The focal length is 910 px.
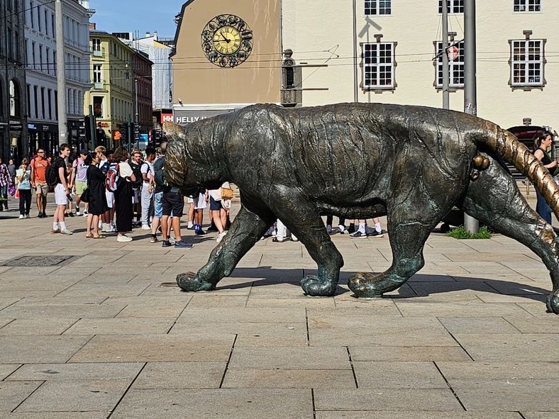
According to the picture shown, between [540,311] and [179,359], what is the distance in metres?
3.65

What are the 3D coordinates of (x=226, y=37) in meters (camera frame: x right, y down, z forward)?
(-3.21, -10.44, 54.72)

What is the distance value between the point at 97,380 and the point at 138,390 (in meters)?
0.40

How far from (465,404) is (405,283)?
15.5 feet

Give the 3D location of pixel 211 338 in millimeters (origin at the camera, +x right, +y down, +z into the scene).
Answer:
(-535, 1017, 7172)

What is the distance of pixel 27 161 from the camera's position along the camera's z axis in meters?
23.3

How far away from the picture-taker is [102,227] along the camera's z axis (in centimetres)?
1890

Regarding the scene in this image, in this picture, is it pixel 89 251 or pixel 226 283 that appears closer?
pixel 226 283

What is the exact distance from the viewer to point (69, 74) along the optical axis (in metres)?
77.8

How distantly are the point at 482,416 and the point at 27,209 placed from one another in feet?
64.7

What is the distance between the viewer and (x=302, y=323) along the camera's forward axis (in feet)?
25.5

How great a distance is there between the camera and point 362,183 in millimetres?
8615

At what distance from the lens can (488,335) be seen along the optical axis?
285 inches

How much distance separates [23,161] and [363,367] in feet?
62.3

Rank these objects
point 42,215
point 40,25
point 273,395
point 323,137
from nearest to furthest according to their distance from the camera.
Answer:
point 273,395 → point 323,137 → point 42,215 → point 40,25

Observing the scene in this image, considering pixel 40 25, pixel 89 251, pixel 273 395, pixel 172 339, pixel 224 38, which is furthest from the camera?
pixel 40 25

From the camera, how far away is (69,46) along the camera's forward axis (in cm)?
7757

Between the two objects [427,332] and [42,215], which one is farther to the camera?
[42,215]

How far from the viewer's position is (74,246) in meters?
15.3

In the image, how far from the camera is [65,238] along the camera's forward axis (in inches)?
668

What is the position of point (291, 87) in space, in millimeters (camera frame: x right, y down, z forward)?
(649, -6382, 47171)

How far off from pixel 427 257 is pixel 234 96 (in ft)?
142

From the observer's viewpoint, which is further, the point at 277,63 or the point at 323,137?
the point at 277,63
